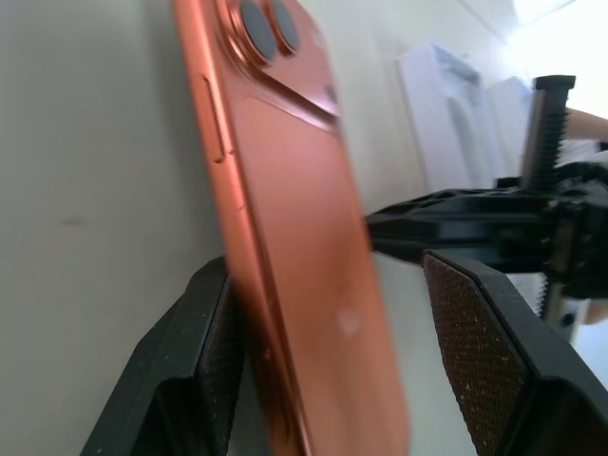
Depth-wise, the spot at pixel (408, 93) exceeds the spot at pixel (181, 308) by 14.3cm.
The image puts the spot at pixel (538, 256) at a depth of 14.5cm.
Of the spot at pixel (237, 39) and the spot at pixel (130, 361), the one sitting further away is the spot at pixel (237, 39).
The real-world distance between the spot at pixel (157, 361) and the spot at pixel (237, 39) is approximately 7.6cm.
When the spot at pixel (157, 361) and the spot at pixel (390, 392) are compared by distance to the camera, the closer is the spot at pixel (157, 361).
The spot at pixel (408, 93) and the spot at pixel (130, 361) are 20.3cm apart.
